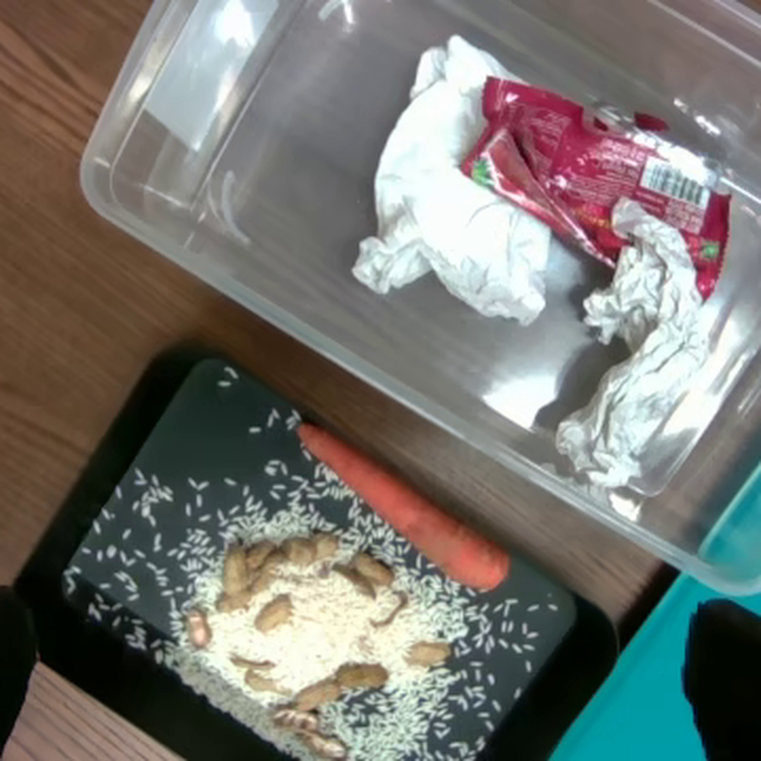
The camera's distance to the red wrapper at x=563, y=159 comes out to 309 millimeters.
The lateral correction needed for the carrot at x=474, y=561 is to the right.
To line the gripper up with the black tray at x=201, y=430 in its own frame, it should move 87 millimeters left and 115 millimeters down.
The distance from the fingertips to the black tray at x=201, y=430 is 291 millimeters.
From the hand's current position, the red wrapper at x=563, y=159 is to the right.
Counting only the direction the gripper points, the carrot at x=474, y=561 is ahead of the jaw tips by 199 millimeters.
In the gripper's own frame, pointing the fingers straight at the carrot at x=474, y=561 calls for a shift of 57 millimeters right and 159 millimeters down.
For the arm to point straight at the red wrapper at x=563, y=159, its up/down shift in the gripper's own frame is 27 millimeters up.
